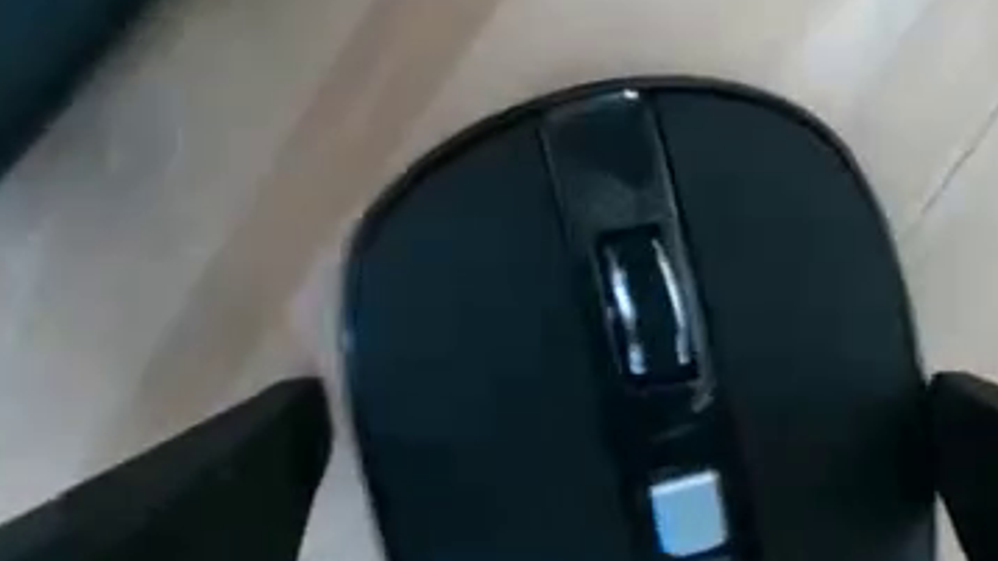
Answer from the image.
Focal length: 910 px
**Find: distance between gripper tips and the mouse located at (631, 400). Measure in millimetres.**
23 millimetres

